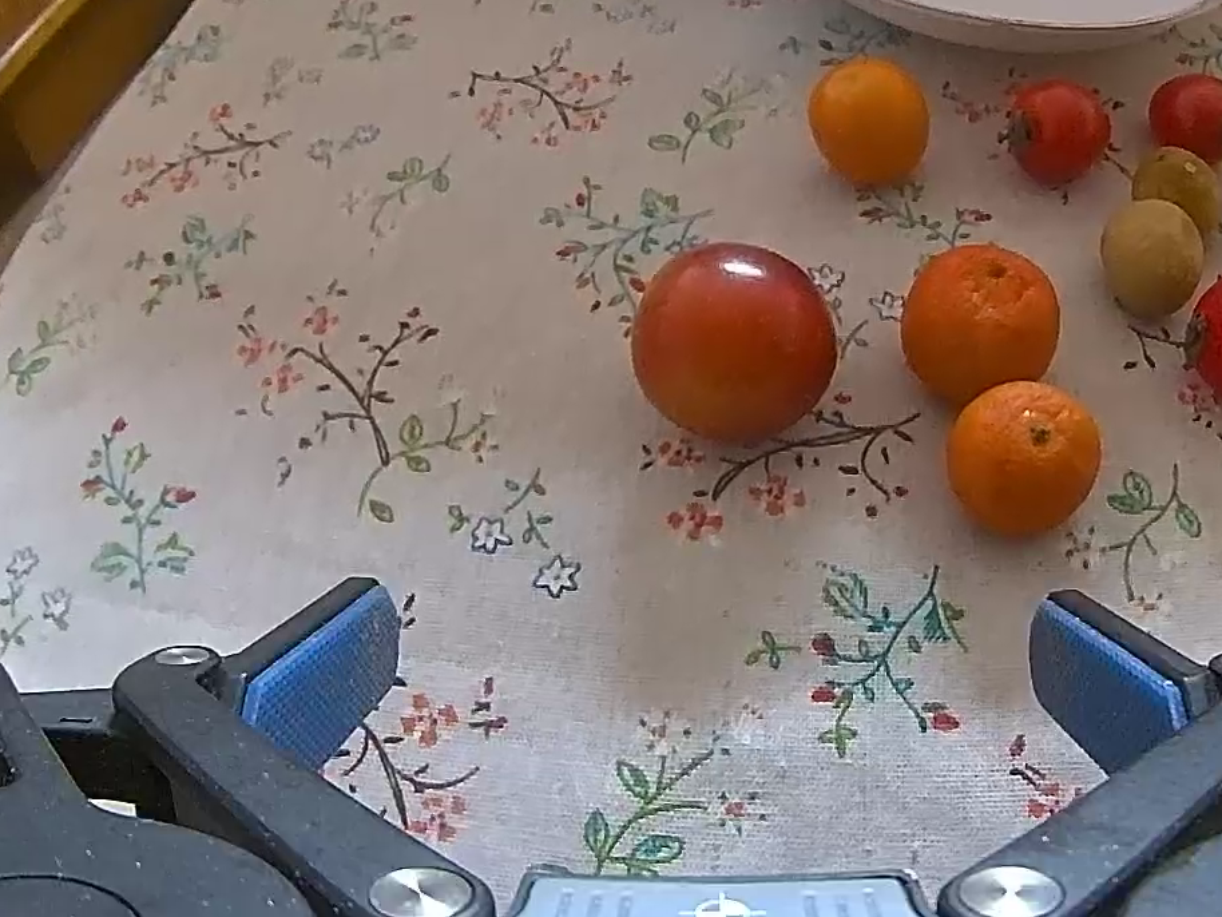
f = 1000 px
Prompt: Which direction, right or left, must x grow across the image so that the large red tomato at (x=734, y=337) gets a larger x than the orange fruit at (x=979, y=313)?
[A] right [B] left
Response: B

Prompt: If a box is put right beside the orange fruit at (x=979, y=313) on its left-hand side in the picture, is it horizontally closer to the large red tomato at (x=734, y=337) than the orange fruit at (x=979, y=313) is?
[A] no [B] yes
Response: B

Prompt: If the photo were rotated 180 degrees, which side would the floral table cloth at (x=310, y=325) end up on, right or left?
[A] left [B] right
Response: B

